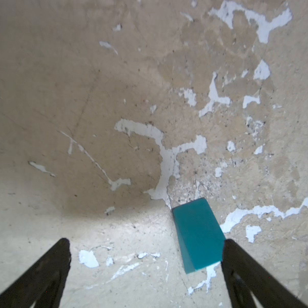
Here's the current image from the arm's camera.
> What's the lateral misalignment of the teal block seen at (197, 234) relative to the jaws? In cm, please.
The left-right offset of the teal block seen at (197, 234) with respect to the end effector is 3.9cm right.
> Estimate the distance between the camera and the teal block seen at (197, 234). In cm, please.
The camera sees the teal block seen at (197, 234) at a depth of 12.6cm.
